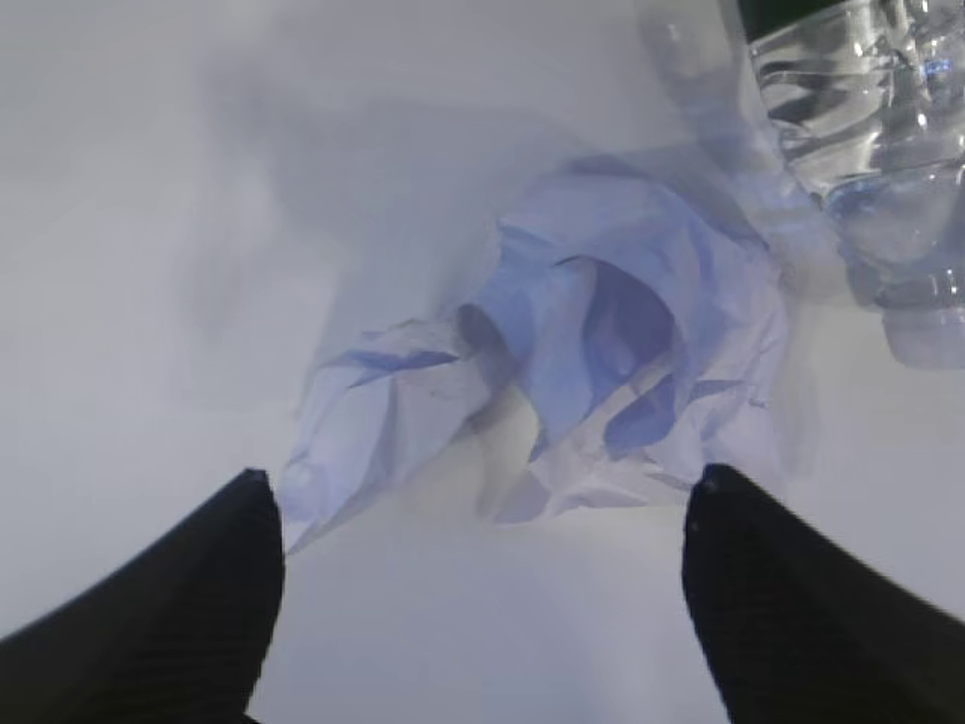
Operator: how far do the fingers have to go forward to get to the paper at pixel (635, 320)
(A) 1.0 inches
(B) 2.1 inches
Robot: (B)
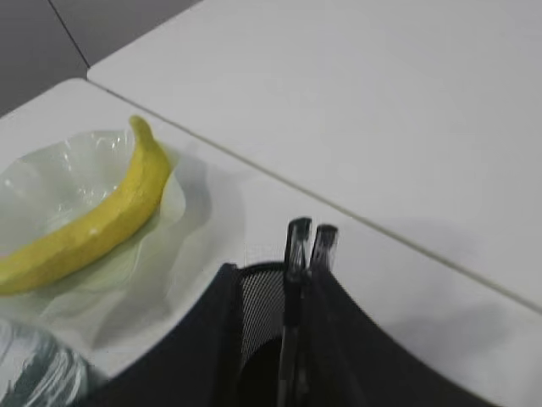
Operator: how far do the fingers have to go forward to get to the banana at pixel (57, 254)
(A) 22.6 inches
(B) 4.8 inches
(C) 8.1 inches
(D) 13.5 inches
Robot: (C)
